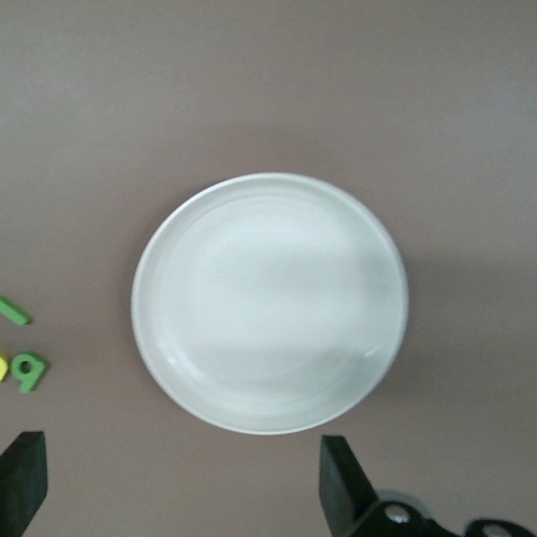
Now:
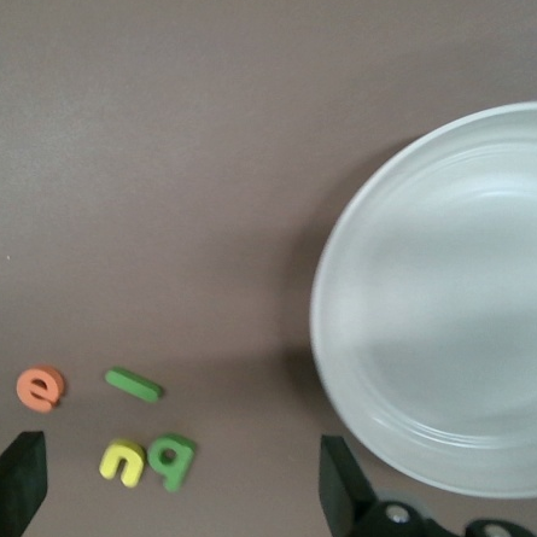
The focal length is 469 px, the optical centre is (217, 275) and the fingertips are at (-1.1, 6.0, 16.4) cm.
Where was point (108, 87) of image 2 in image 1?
[27, 96]
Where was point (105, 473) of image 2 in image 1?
out of view
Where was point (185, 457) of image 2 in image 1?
[38, 370]
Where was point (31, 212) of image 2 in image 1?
out of view
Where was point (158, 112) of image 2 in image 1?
[60, 122]
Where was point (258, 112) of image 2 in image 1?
[128, 139]
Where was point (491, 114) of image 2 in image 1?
[268, 176]
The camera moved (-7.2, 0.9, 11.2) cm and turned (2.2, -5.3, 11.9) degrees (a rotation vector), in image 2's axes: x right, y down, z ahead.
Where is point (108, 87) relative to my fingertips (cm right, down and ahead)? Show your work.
Same point in image 1: (27, 96)
Lens distortion: small
Corrected for the turn = (27, 96) rotated by (-2.2, 5.3, -11.9) degrees = (48, 158)
Parallax in y = 158 − 87 = 71 px
Pixels from centre = 158 − 275 = -117 px
Depth = (focal length × move down − pixels from centre × move ahead) / parallax = (469 × 0.9 − (-117) × 11.2) / 71 = (422.1 − (-1310.4)) / 71 = 1732.5 / 71 = 24.4 cm
Right of the camera ≈ -5.8 cm
Down from the camera ≈ -9.9 cm
Offset = (right, down, depth) − fingertips = (-5.8, -9.9, 24.4) − (-1.1, 6.0, 16.4) = (-4.7, -15.9, 8.0) cm
Between the fingers? no
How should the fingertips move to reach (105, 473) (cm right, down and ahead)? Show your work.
Same point in image 1: out of view, so can't triangulate
Depth by eye ≈ 27.8 cm
Right of the camera = (x − centre x) × depth / focal length = (105 − 217) × 27.8 / 469 = -6.6 cm
Down from the camera = (y − centre y) × depth / focal length = (473 − 275) × 27.8 / 469 = 11.7 cm
Offset = (right, down, depth) − fingertips = (-6.6, 11.7, 27.8) − (-1.1, 6.0, 16.4) = (-5.5, 5.7, 11.4) cm
Between the fingers? no
